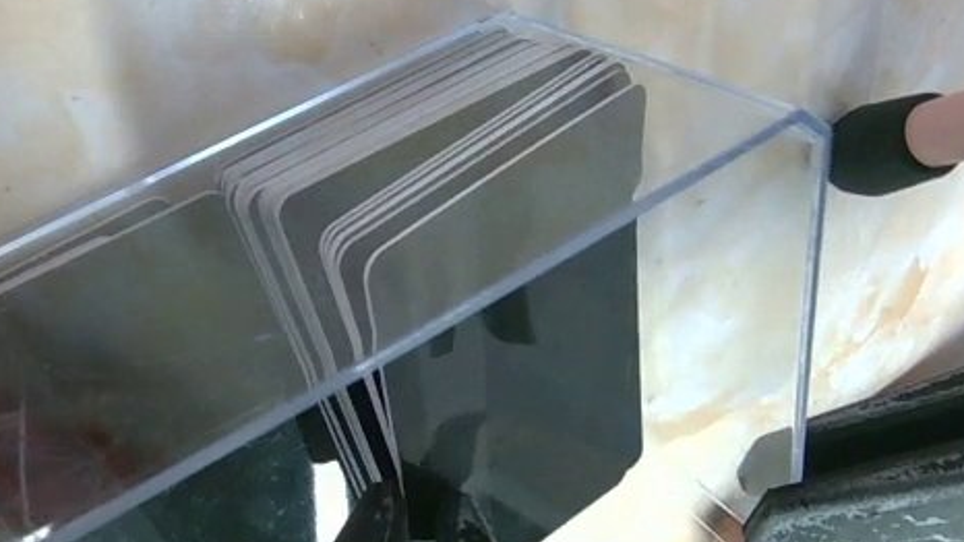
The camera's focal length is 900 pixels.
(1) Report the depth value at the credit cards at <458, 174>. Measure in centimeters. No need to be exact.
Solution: Approx. 13cm.
